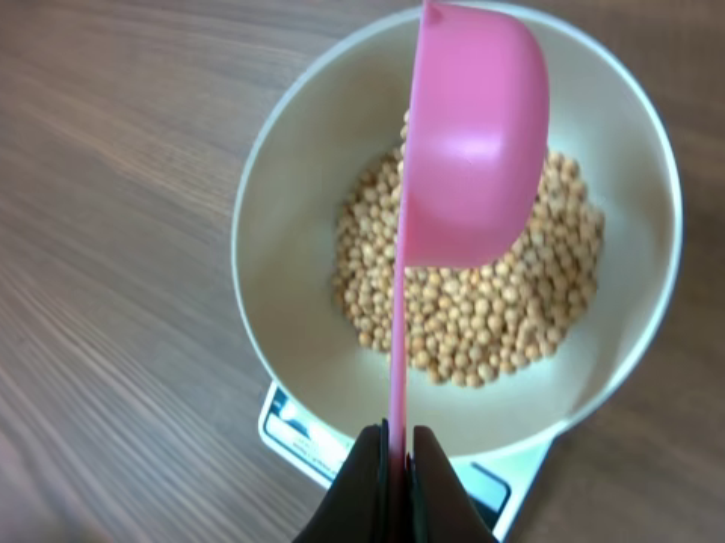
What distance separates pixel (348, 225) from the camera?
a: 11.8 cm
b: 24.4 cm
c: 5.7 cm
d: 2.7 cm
b
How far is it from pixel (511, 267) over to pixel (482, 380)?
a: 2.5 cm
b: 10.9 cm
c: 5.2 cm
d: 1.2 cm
c
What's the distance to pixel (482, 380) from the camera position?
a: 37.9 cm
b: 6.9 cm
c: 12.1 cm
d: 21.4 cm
d
